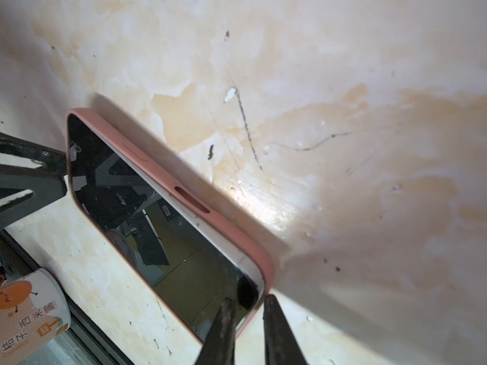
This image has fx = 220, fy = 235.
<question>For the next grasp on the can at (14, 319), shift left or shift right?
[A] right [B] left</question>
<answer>B</answer>
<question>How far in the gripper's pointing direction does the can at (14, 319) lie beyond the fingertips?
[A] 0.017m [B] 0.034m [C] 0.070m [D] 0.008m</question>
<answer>C</answer>
